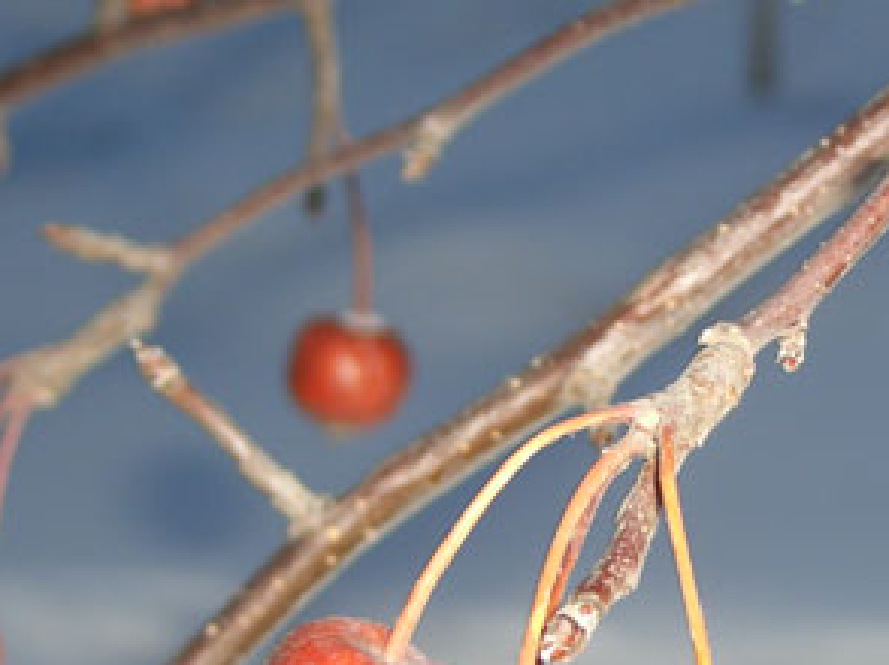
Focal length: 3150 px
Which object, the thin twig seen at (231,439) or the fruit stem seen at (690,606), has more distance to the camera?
thin twig
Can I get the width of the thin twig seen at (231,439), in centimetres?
0.2
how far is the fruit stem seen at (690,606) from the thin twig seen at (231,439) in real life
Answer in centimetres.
7.4
